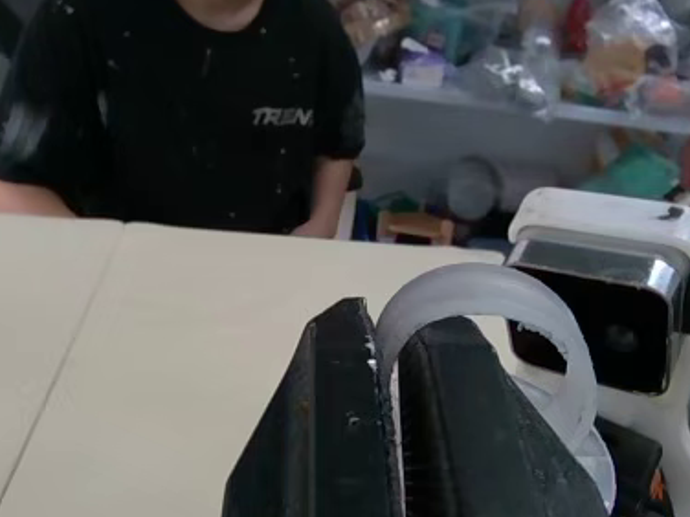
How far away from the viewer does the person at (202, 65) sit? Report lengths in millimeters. 902
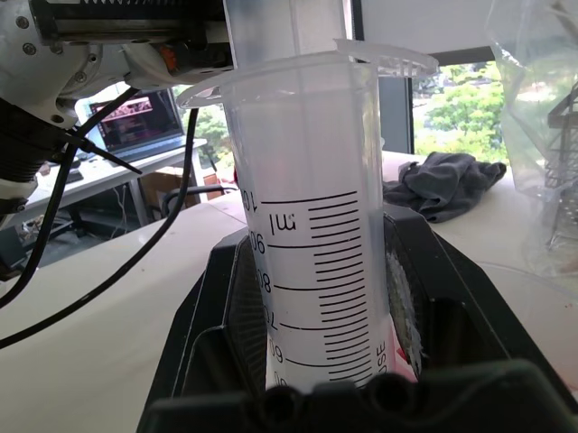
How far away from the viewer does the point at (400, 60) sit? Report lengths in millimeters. 74
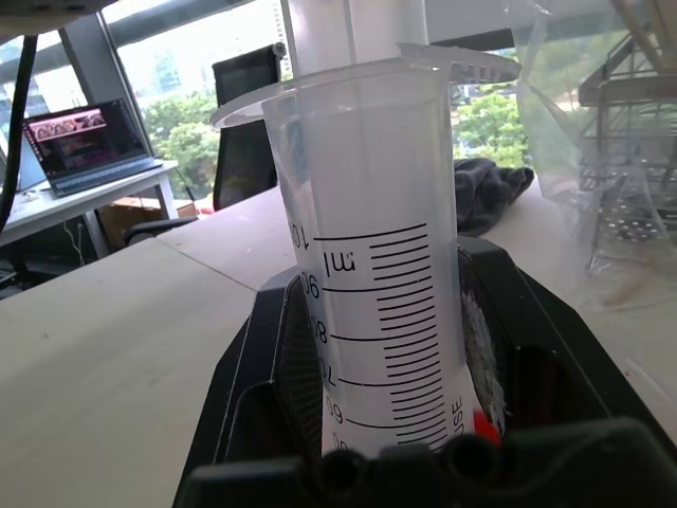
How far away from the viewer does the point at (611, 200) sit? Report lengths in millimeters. 267
